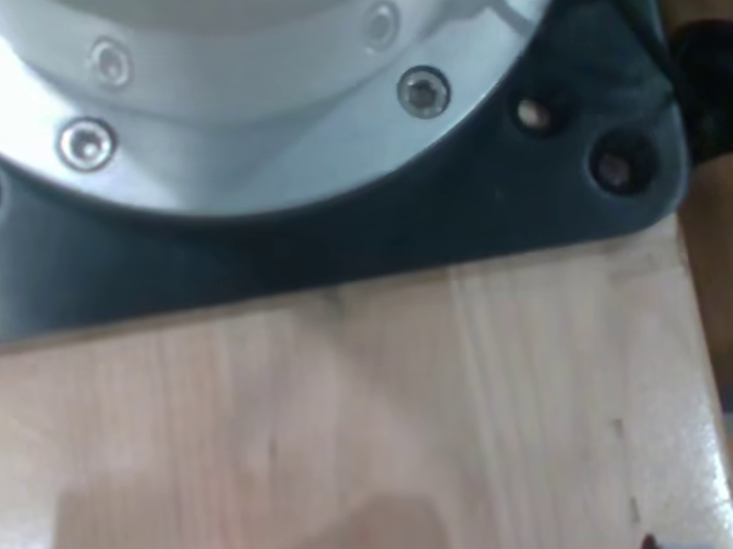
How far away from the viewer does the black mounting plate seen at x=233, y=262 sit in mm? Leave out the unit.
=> 162
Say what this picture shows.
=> A shiny round metal part fastened with screws sits on a dark plate at the edge of a light wooden surface.
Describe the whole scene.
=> A polished silver metal disc or flange with recessed screws rests on a black plate with a rounded corner and holes in it. The plate lies on a pale, glossy wooden surface with visible grain, which fills the lower part of the view. Something black is partly visible at the upper right, beyond the plate, and the image is slightly blurry.
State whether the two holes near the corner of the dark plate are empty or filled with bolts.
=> They look empty.
